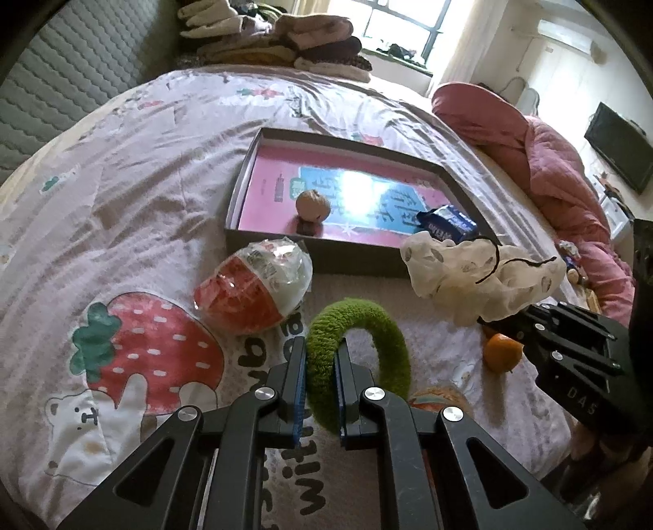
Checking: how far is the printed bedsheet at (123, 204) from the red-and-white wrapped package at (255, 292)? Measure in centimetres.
20.1

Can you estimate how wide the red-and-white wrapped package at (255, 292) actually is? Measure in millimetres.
49

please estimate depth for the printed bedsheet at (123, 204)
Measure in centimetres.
19.2

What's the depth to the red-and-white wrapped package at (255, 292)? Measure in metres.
0.131

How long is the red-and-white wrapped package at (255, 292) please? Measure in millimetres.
72

